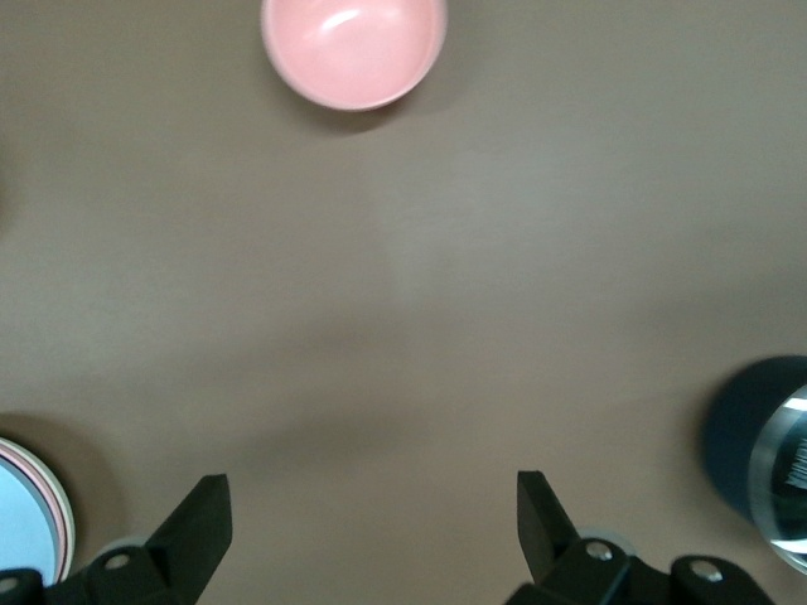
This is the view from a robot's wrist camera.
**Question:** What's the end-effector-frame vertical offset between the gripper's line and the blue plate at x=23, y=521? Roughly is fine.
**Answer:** 158 mm down.

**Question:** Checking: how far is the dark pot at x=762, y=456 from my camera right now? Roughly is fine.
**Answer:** 359 mm.

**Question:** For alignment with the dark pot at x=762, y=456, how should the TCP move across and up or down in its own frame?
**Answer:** 277 mm right, 76 mm down.

